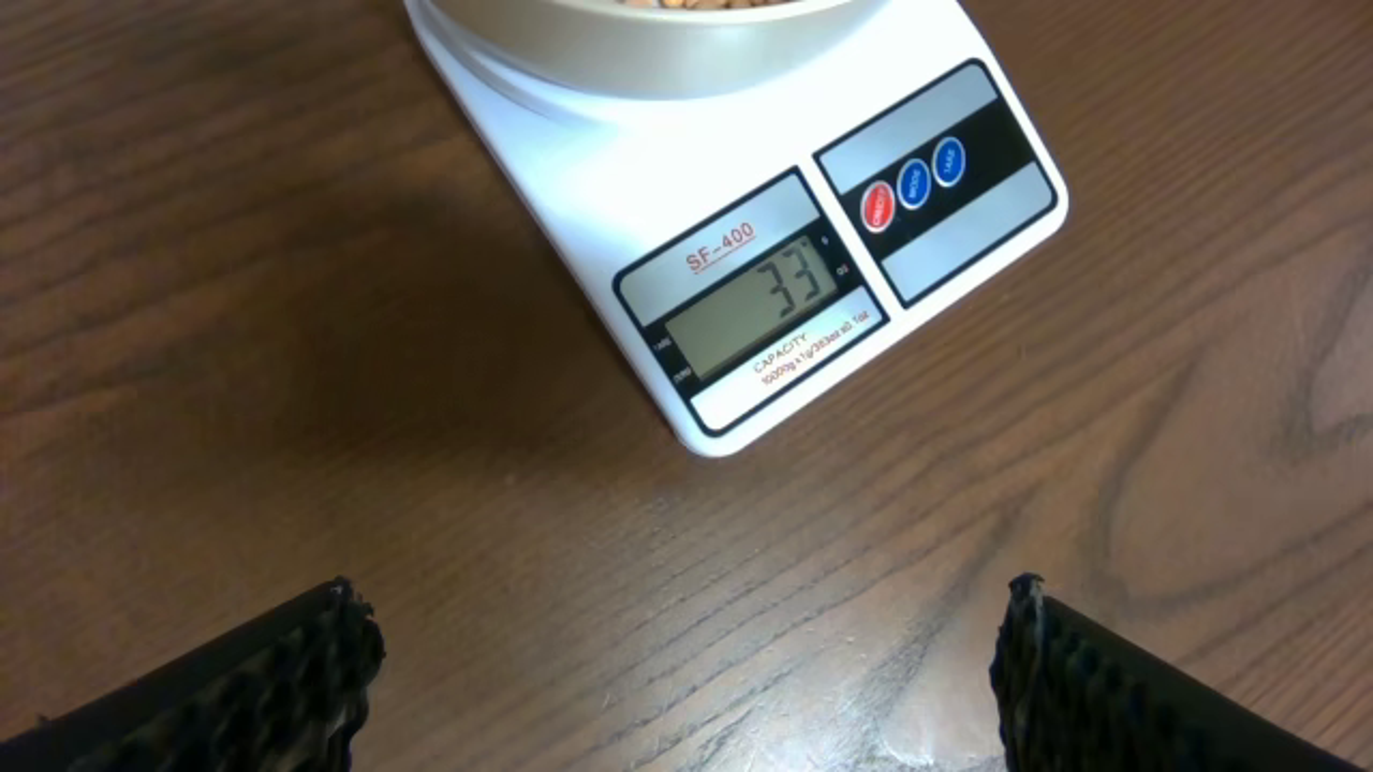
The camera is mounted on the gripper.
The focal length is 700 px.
Is the breadth of the display @ x=764, y=299 smaller than 5cm? Answer: Yes.
how long is the thing, the display @ x=764, y=299 Answer: 5.1cm.
Estimate the camera's range to the scale @ x=779, y=215. Answer: 20.8cm.
